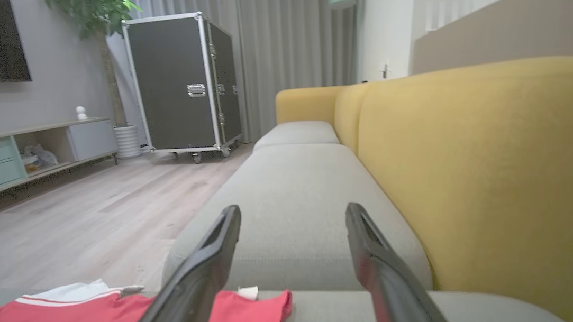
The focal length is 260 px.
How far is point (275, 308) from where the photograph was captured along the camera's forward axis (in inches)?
11.72

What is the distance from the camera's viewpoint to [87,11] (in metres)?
2.59

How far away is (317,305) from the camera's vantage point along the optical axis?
1.072 ft

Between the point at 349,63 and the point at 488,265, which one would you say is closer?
the point at 488,265

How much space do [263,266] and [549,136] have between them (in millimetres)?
498

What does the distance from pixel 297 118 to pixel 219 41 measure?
107.7 cm

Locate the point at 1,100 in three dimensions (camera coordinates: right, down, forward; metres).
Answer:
(-2.239, -0.485, 2.024)

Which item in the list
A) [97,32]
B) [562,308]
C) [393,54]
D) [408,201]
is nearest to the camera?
[562,308]

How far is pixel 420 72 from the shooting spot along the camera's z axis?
57.17 inches

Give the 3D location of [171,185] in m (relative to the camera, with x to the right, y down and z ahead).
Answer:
(-0.890, 0.190, 2.019)

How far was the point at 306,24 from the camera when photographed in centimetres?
331.9

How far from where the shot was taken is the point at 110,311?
32.4 cm

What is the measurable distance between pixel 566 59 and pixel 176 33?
258.4 cm

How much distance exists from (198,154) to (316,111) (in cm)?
125.7

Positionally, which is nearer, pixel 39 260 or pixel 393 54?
pixel 39 260

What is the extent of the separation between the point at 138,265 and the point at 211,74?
1869mm

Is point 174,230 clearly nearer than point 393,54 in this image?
Yes

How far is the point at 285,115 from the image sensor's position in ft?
8.97

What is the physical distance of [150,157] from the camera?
121.53 inches

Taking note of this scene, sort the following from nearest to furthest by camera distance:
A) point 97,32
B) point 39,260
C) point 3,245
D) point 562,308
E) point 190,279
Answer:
point 190,279 → point 562,308 → point 39,260 → point 3,245 → point 97,32

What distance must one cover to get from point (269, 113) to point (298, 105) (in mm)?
956

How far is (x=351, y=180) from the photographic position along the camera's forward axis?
33.38 inches

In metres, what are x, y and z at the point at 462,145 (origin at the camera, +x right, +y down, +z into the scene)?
(0.308, -0.027, 0.454)
